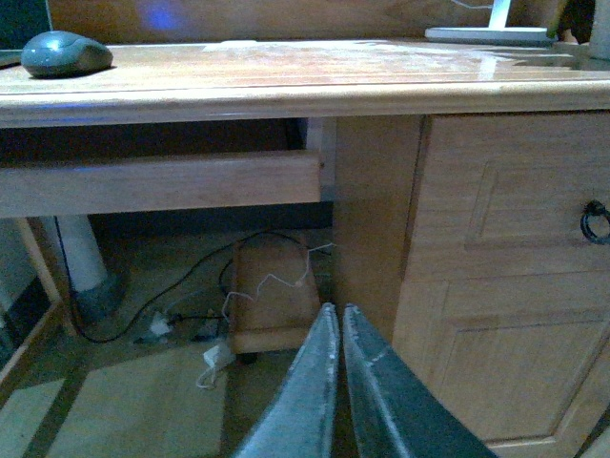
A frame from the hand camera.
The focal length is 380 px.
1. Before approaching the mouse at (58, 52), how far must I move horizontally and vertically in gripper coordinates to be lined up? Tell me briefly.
The gripper should go 24.8 centimeters left and 3.9 centimeters up.
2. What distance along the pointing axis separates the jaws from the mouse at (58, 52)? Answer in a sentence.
Along the gripper's pointing direction, the mouse at (58, 52) lies ahead of the fingertips by 32.6 centimeters.
